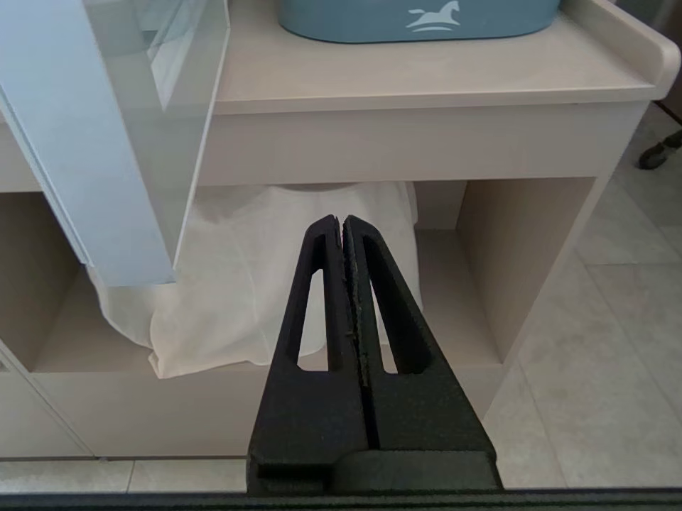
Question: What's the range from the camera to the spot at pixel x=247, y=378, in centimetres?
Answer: Roughly 79.2 centimetres from the viewpoint.

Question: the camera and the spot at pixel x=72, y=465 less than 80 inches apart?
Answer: Yes.

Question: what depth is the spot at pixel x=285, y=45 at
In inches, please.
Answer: 20.1 inches, roughly.

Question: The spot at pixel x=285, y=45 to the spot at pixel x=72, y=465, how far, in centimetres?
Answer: About 103.8 centimetres, straight-line.

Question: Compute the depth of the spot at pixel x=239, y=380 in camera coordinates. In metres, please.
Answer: 0.793 metres or so.

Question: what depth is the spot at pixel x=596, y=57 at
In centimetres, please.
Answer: The depth is 49.1 centimetres.

